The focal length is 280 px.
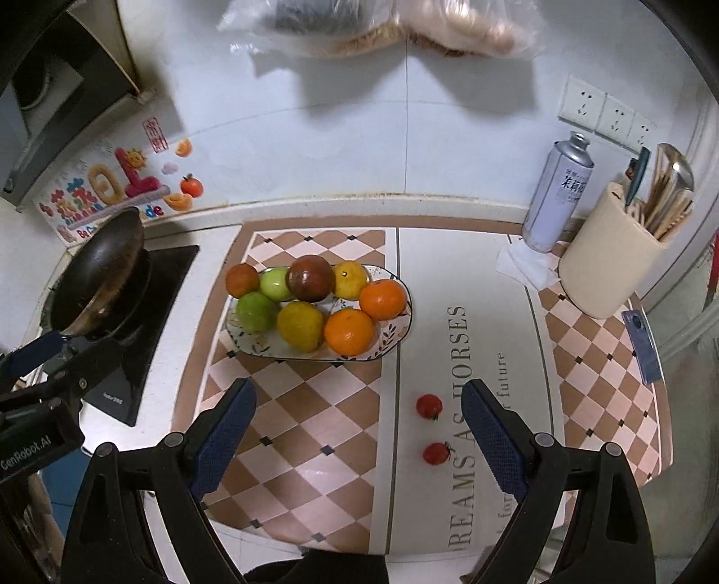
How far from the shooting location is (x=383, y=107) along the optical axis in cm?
34.7

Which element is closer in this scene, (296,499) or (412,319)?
(296,499)

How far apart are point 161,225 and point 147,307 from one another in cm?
23.8

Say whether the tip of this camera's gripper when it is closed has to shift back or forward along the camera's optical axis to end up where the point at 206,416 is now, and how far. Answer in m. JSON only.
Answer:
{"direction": "back", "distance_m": 0.049}

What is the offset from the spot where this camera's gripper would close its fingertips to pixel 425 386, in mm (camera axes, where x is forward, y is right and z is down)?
(217, 87, 70)

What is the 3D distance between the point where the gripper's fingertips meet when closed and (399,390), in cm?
23.5

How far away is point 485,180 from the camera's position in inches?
17.38

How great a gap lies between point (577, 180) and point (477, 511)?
1.636ft

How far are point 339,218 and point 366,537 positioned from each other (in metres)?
0.536

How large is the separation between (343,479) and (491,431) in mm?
273

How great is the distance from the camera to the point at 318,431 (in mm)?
324

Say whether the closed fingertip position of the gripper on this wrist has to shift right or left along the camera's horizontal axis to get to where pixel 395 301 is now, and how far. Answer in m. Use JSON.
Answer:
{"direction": "right", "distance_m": 0.048}

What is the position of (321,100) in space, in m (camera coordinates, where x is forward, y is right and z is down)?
(0.340, -0.057, -0.316)

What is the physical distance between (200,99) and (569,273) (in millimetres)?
706

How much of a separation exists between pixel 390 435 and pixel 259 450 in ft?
0.562

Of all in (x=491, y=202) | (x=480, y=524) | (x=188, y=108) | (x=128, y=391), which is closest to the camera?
(x=480, y=524)

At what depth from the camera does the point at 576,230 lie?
46.3 centimetres

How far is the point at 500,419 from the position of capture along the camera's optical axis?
0.079 metres

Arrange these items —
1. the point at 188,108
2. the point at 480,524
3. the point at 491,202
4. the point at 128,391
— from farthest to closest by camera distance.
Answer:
the point at 491,202 > the point at 128,391 > the point at 188,108 > the point at 480,524

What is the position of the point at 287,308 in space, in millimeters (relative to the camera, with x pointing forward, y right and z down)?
(350, -91, 5)

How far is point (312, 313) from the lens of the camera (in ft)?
1.143

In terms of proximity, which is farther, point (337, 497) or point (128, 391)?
point (128, 391)

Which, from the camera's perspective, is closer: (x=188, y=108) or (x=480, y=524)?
(x=480, y=524)

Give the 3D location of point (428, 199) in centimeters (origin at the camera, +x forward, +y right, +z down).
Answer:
(48.6, 13.4, -19.9)

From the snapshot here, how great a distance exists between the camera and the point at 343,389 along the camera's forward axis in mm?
353

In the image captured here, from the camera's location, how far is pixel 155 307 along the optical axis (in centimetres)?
44.8

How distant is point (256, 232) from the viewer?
53.4 cm
